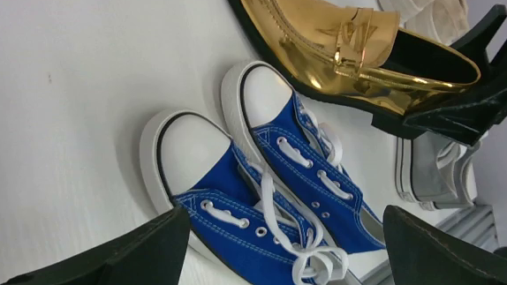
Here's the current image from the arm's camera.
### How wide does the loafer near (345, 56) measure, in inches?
4.0

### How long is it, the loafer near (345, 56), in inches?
9.7

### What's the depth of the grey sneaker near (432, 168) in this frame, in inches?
20.5

